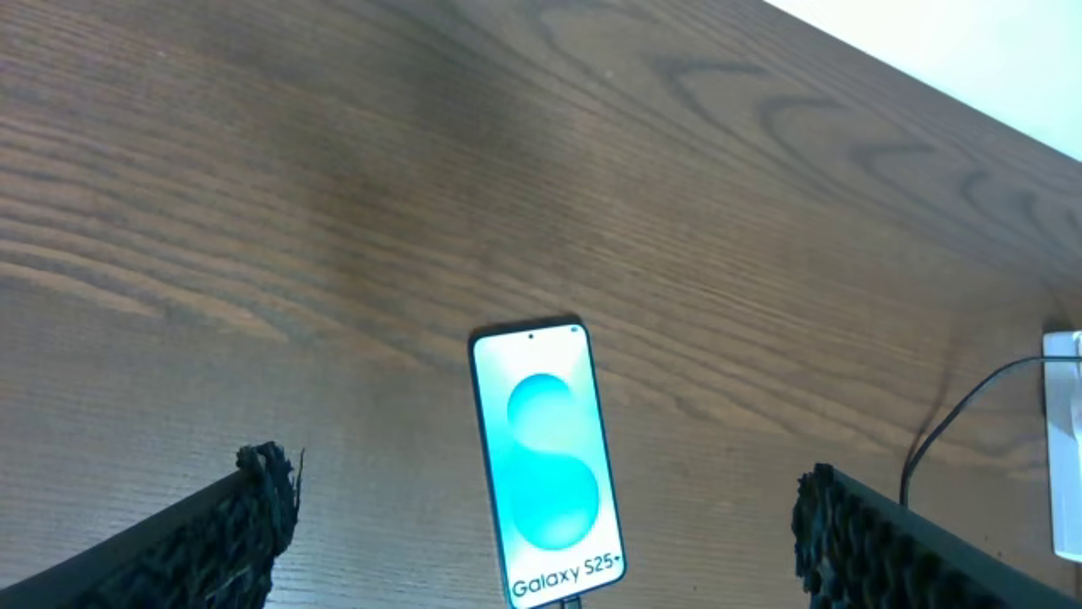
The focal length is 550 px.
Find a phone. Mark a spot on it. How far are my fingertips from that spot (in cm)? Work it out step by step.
Where the fingertips would meet: at (539, 500), depth ~ 9.5 cm
Phone: at (531, 357), depth ~ 32.6 cm
Ahead = object depth - fingertip depth = 32.6 - 9.5 = 23.1 cm
Right of the fingertips ~ -0.7 cm
Down from the fingertips ~ -0.3 cm
Total distance = sqrt(ahead**2 + right**2 + down**2) = sqrt(23.1**2 + (-0.7)**2 + (-0.3)**2) = 23.1 cm
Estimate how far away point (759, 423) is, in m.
0.390
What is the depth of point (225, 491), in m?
0.084
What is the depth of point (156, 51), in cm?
28.6
